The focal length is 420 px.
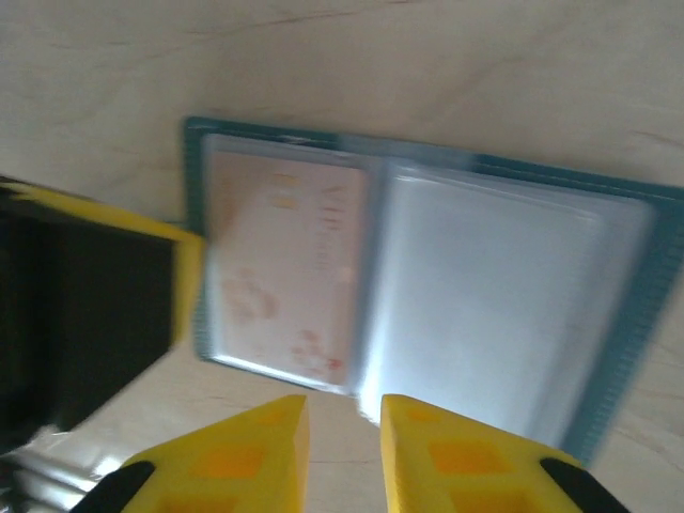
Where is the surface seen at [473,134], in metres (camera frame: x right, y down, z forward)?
(0.041, -0.037, 0.126)

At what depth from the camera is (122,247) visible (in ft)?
0.345

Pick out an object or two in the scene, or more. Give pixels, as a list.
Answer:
- slippery clear plastic sleeve (492, 289)

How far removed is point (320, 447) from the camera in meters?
0.194

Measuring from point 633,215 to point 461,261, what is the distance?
1.99 inches

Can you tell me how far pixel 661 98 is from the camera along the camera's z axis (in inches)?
4.35

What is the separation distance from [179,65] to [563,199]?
132mm

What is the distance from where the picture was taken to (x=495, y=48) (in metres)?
0.116

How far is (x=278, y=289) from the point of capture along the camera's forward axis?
155 mm

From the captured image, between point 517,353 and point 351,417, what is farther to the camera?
point 351,417

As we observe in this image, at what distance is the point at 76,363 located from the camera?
104 millimetres

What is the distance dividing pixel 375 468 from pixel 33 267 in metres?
0.159

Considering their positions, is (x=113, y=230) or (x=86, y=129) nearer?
(x=113, y=230)

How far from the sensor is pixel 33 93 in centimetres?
16.3

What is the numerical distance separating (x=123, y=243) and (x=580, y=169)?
5.04 inches

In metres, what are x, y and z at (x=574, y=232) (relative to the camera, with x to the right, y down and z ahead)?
(0.072, -0.008, 0.126)

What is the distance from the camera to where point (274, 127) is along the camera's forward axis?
13.8 cm

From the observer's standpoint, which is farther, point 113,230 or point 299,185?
point 299,185
